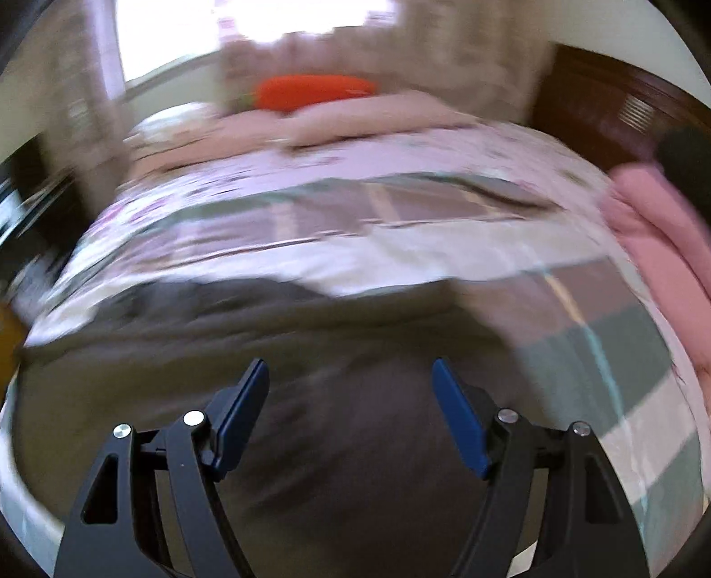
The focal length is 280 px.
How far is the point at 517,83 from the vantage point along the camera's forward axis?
1.135 metres

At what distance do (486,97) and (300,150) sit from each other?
3.915ft

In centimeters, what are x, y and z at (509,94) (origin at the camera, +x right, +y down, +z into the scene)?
(94.2, -119.2, 119.1)

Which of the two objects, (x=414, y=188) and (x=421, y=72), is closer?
(x=414, y=188)

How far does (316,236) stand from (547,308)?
1.439ft

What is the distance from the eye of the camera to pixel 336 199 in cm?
62.5

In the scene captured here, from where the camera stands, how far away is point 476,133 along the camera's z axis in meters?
1.018

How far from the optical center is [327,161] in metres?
0.814

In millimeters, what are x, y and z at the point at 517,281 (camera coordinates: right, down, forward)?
(276, -15, 418)

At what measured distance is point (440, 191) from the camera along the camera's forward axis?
24.76 inches

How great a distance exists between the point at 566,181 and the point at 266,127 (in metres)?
1.195

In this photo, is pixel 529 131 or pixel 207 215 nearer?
pixel 207 215

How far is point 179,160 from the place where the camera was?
92.6 cm

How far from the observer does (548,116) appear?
1.148m

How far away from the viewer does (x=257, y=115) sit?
3.426 ft

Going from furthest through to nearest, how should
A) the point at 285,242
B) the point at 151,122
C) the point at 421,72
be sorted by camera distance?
the point at 421,72, the point at 151,122, the point at 285,242

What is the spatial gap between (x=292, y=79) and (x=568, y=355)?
1504 millimetres
